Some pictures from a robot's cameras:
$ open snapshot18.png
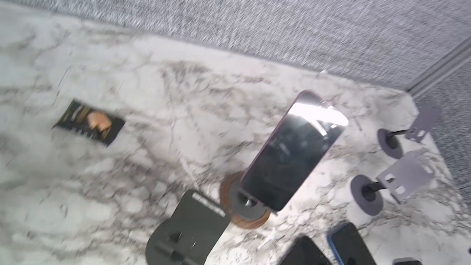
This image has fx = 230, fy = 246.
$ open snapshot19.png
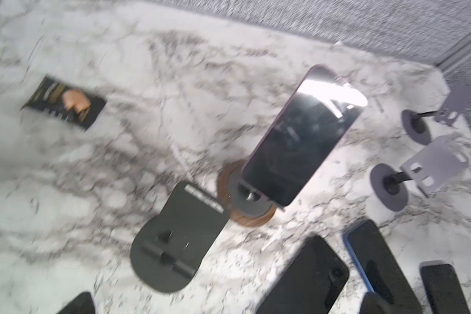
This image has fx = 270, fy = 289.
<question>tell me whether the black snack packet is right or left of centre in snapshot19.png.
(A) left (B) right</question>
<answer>A</answer>
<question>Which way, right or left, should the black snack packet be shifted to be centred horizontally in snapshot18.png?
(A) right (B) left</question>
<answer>A</answer>
